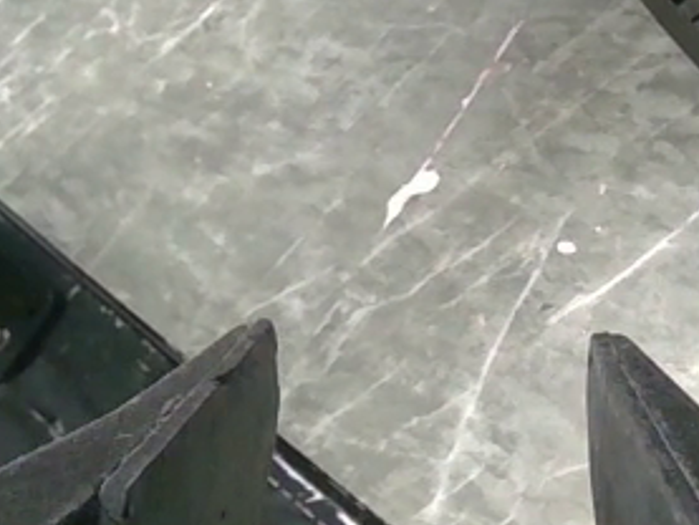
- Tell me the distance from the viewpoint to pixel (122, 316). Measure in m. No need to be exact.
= 0.56
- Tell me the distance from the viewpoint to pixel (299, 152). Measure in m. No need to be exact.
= 0.54
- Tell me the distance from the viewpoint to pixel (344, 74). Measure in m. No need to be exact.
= 0.54
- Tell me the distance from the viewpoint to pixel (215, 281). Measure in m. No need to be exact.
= 0.54
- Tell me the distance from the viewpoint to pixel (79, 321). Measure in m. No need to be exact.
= 0.58
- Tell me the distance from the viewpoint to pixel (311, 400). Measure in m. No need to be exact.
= 0.49
